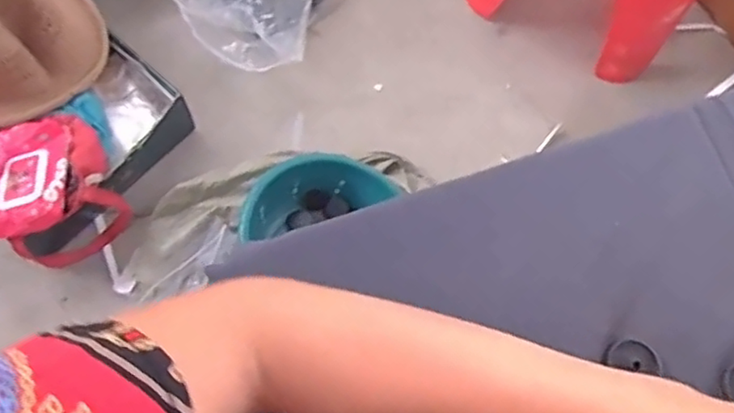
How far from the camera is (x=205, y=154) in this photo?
100.3 centimetres

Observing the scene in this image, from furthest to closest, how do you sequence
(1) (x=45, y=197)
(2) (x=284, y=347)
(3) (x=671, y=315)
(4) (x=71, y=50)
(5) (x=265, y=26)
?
(5) (x=265, y=26) → (4) (x=71, y=50) → (1) (x=45, y=197) → (3) (x=671, y=315) → (2) (x=284, y=347)

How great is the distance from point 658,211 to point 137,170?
69.1cm

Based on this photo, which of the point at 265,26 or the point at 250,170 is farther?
the point at 265,26

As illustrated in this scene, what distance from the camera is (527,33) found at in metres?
1.063

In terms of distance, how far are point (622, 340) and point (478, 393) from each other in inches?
6.35

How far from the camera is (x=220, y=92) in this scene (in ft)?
3.219

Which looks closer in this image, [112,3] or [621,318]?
[621,318]

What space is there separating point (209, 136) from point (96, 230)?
0.228 metres

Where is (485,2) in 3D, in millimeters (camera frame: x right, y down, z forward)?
(192, -333, 1046)

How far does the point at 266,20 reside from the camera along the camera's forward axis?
998mm

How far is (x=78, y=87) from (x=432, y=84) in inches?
21.69

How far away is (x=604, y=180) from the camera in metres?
0.450

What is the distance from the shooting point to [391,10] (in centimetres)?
105.7

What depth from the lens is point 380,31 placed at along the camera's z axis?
105.1 centimetres

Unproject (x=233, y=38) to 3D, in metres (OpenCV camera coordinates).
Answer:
(-0.213, -0.267, 0.987)

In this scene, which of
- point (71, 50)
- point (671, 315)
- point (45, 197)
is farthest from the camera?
point (71, 50)

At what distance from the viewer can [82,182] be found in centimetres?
79.2

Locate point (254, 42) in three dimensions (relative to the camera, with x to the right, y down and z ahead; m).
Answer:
(-0.181, -0.263, 0.996)

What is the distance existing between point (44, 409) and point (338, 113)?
0.843m

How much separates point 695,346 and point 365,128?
27.30 inches

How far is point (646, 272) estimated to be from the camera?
432 mm

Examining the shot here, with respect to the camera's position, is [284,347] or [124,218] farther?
[124,218]
